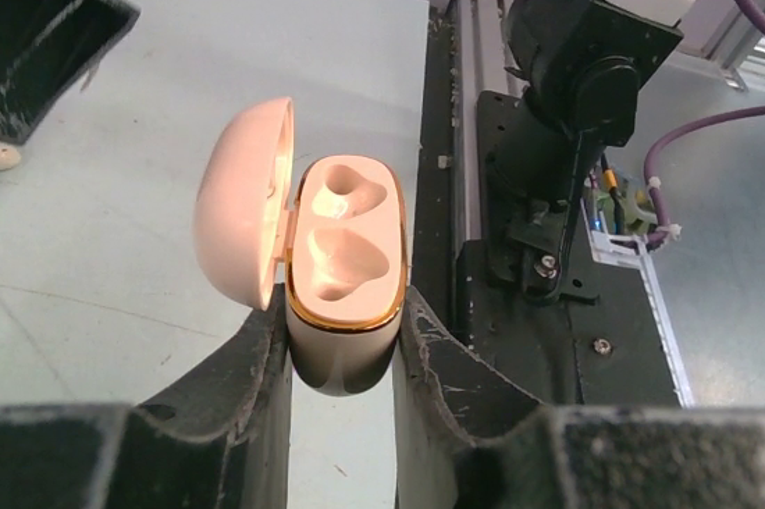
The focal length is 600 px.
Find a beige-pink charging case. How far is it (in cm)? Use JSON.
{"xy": [337, 238], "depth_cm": 11.4}
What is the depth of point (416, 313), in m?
0.12
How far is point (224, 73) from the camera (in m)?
0.44
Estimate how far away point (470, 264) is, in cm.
35.7
